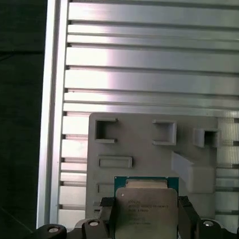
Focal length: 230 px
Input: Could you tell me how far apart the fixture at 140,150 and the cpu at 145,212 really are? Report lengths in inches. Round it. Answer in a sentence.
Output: Between the fixture at 140,150 and the cpu at 145,212, the distance is 9 inches.
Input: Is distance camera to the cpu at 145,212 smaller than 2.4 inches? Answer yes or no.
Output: no
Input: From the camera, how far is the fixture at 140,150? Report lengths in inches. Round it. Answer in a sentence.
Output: The camera sees the fixture at 140,150 at a depth of 15 inches.
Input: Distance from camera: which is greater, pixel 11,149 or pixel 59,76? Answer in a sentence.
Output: From the camera's viewpoint, the farther of pixel 11,149 and pixel 59,76 is pixel 11,149.
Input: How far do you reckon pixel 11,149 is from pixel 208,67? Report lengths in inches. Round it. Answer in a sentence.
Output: A string stretched from pixel 11,149 to pixel 208,67 would measure 46 inches.
